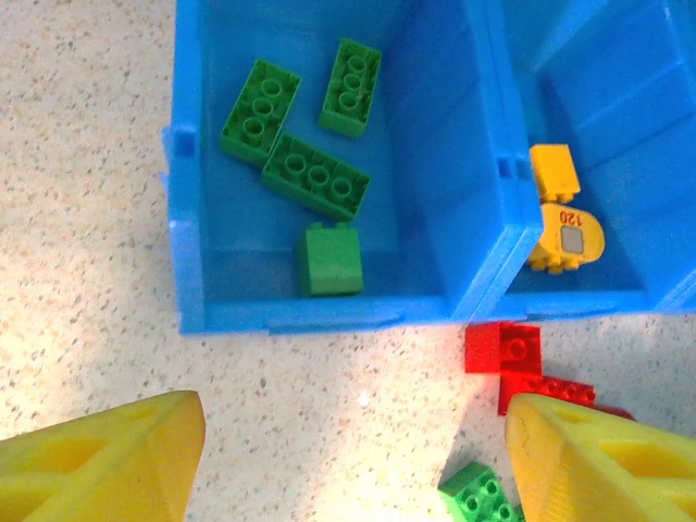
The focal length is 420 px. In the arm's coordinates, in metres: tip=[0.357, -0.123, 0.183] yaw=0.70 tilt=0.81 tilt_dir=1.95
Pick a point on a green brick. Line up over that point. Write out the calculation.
Green brick: at (300, 173)
Spot straight below the gripper: (262, 396)
Gap right in the image ~ 0.011 m
Gap up in the image ~ 0.133 m
Image right, in the arm's axes = (cos(yaw), sin(yaw)) = (cos(0.70), sin(0.70)) = (0.765, 0.644)
Image up, in the arm's axes = (-sin(yaw), cos(yaw)) = (-0.644, 0.765)
Move = gap right * image right + gap up * image up = 0.011 * (0.765, 0.644) + 0.133 * (-0.644, 0.765) = (-0.077, 0.109) m
Goal = tip + move = (0.357, -0.123) + (-0.077, 0.109) = (0.280, -0.014) m
Length of the move = sqrt((-0.077)**2 + 0.109**2) = 0.133 m
Lined up to begin with (within 0.02 m)? 0.133 >= 0.02, so no
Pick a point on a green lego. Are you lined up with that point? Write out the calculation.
Green lego: at (255, 122)
Spot straight below the gripper: (262, 396)
Gap right in the image ~ -0.019 m
Gap up in the image ~ 0.164 m
Image right, in the arm's axes = (cos(yaw), sin(yaw)) = (cos(0.70), sin(0.70)) = (0.765, 0.644)
Image up, in the arm's axes = (-sin(yaw), cos(yaw)) = (-0.644, 0.765)
Move = gap right * image right + gap up * image up = -0.019 * (0.765, 0.644) + 0.164 * (-0.644, 0.765) = (-0.120, 0.113) m
Goal = tip + move = (0.357, -0.123) + (-0.120, 0.113) = (0.237, -0.010) m
Length of the move = sqrt((-0.120)**2 + 0.113**2) = 0.165 m
Lined up (within 0.02 m)? 0.165 >= 0.02, so no
